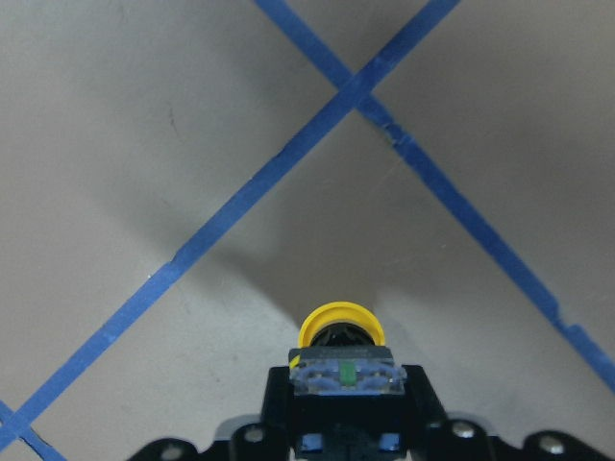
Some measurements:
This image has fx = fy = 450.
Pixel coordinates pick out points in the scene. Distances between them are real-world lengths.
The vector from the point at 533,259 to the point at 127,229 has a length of 8.0 in.
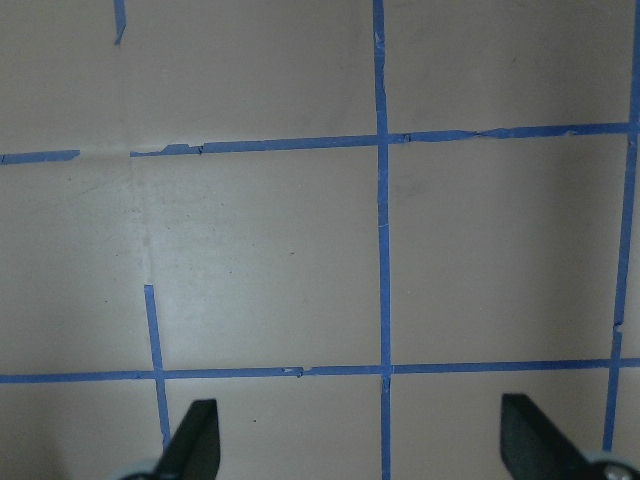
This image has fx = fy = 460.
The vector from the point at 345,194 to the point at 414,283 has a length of 4.7 in.
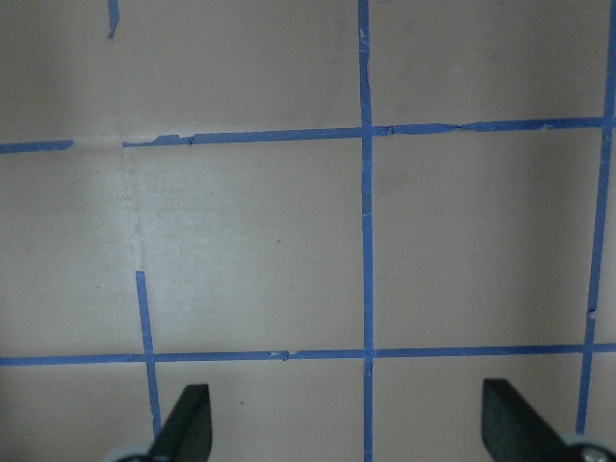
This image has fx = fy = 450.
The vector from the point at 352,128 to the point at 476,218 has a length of 6.4 in.
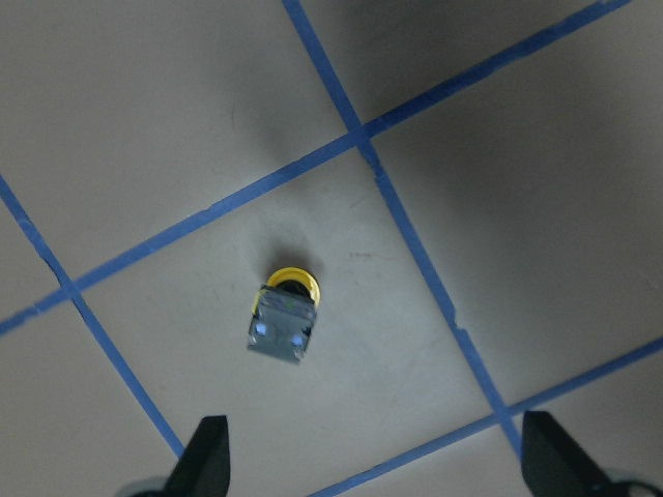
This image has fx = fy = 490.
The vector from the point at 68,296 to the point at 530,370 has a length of 13.5 in.
